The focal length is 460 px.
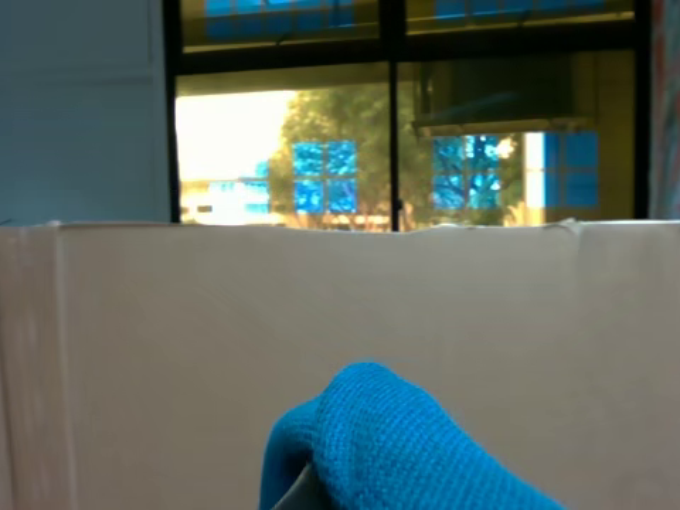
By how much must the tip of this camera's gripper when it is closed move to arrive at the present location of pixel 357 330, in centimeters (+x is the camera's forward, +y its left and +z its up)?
(48.4, -1.7, -6.1)

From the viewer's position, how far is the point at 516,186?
224.0 centimetres

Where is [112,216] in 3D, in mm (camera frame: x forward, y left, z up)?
(2452, 1163, 200)

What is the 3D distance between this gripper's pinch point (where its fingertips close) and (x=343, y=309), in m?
0.487

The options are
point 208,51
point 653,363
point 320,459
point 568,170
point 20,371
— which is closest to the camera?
point 320,459

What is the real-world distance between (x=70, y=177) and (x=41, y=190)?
0.553 feet

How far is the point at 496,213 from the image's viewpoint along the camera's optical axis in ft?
7.459

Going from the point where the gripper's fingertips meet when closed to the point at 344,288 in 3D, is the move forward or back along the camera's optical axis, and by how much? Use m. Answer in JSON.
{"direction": "forward", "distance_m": 0.484}

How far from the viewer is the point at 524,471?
55.7cm

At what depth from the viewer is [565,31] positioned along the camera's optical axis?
2075mm

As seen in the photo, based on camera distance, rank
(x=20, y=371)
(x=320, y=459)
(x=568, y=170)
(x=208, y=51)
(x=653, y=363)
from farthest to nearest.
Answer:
1. (x=208, y=51)
2. (x=568, y=170)
3. (x=20, y=371)
4. (x=653, y=363)
5. (x=320, y=459)

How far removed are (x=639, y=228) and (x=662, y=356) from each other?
0.526ft

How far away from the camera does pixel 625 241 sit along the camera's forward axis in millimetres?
538

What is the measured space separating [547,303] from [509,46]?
1997 mm

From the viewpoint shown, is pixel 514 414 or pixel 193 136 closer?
pixel 514 414

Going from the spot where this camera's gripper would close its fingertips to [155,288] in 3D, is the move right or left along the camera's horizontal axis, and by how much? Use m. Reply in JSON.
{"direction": "left", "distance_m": 0.243}

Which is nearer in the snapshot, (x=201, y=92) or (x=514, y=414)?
(x=514, y=414)

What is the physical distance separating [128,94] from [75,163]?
45.0cm

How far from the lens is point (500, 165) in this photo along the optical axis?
2.252 m

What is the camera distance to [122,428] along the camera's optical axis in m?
0.636

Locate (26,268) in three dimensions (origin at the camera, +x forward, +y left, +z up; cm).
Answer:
(64.1, 41.6, -1.8)

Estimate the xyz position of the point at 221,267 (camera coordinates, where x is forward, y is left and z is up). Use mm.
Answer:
(598, 149, -15)

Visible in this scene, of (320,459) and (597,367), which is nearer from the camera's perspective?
(320,459)

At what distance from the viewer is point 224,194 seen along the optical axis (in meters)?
2.536

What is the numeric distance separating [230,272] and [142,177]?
81.00 inches

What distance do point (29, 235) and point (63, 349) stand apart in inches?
6.14

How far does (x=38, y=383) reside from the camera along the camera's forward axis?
66.0cm
